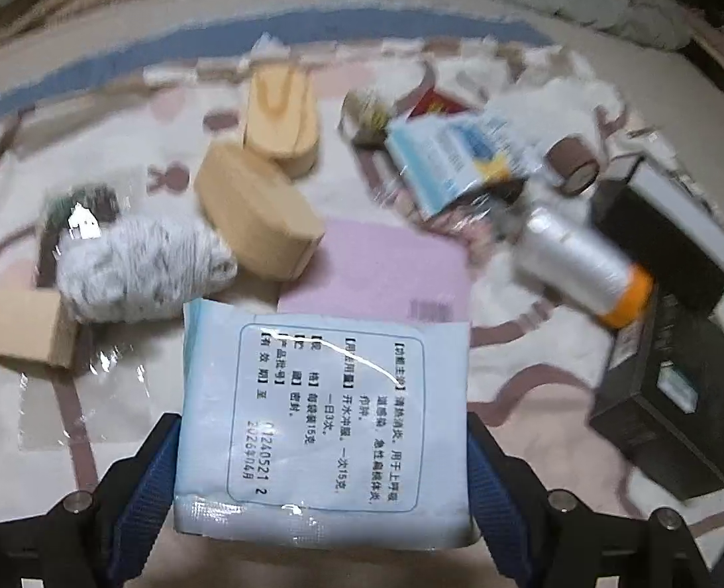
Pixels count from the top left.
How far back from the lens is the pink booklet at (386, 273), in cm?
It's 20.5 centimetres away.
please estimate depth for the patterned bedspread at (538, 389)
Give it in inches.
Somewhere near 7.5 inches.
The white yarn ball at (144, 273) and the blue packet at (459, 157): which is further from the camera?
It would be the blue packet.
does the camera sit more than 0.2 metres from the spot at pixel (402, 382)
No.
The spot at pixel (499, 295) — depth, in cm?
About 21.7 centimetres.
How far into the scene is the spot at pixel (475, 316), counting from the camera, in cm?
Depth: 20.7 centimetres.
